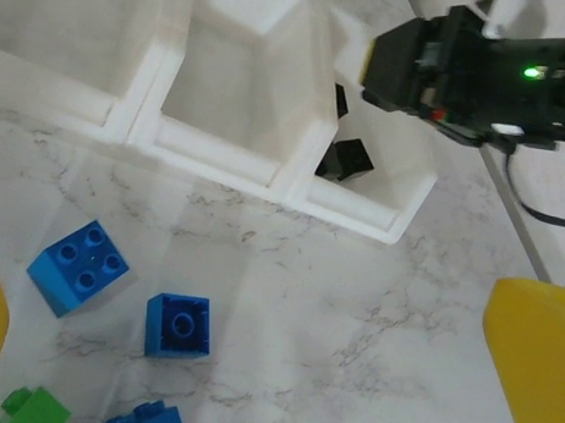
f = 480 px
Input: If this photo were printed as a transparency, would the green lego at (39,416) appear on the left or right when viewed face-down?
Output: right
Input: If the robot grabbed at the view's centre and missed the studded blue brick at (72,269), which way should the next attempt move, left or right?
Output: left
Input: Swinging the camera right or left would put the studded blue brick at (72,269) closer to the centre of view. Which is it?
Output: left
